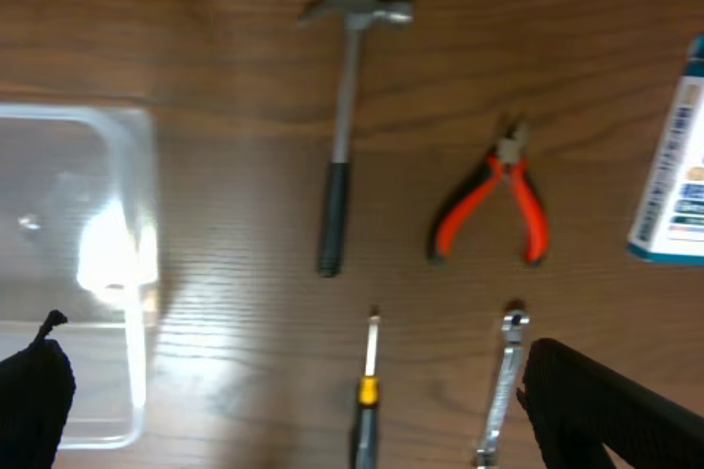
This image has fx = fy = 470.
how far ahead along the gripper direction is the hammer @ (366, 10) About 220 mm, forward only.
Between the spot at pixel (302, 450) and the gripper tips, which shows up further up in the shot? In the shot, the gripper tips appear further up.
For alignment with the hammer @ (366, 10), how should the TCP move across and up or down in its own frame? It's 40 mm to the right and 60 mm up in the gripper's frame.
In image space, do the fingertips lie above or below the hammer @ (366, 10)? The fingertips appear below the hammer @ (366, 10) in the picture.
